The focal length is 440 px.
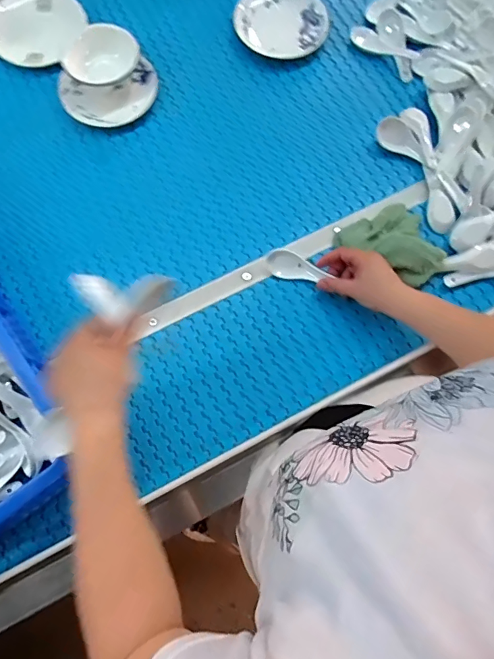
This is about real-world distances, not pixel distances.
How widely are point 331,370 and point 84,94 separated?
56.9 cm

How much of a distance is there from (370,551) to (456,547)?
1.58 inches

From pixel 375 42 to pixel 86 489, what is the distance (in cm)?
79.3

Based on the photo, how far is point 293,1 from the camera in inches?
28.70

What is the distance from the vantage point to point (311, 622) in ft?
0.692

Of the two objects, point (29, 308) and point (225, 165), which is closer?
point (29, 308)

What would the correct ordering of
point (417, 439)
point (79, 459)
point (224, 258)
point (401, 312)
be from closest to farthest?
point (417, 439) < point (79, 459) < point (401, 312) < point (224, 258)

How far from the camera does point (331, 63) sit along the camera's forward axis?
733 mm

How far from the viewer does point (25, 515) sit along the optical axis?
54.7 cm

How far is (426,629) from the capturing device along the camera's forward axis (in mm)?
176

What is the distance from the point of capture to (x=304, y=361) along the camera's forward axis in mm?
605

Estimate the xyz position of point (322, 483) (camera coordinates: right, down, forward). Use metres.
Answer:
(0.047, 0.097, 0.275)

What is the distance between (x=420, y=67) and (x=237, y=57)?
0.302m

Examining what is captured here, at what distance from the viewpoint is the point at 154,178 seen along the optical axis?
67.1cm

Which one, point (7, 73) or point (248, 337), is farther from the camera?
point (7, 73)

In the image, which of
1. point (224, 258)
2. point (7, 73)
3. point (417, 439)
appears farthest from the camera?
point (7, 73)

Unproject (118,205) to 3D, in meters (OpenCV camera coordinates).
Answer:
(-0.194, -0.187, 0.658)

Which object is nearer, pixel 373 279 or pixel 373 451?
pixel 373 451

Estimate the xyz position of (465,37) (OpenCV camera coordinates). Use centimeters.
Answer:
(35.2, -47.1, 70.4)

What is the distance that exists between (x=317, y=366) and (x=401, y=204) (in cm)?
27.5

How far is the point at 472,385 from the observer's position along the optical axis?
0.316m

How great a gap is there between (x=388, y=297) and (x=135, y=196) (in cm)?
39.7

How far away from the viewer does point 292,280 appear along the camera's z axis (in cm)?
62.9
